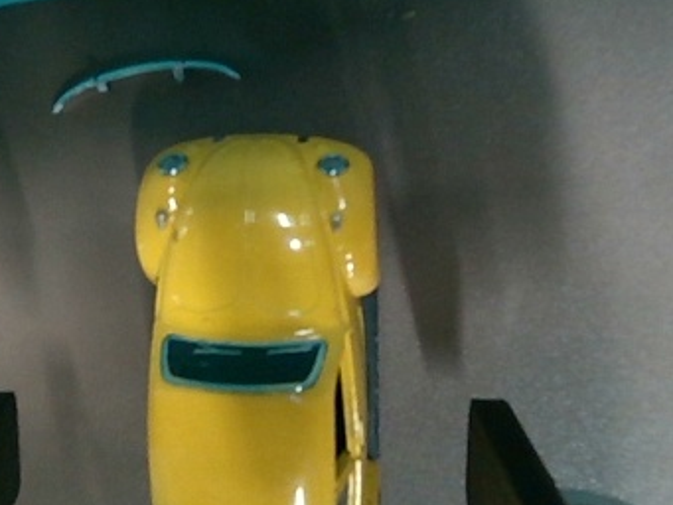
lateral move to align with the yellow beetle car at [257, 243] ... right: 0.4 centimetres
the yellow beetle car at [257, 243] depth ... 13.7 centimetres
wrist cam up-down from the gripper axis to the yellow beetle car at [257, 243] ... up: 4.8 centimetres
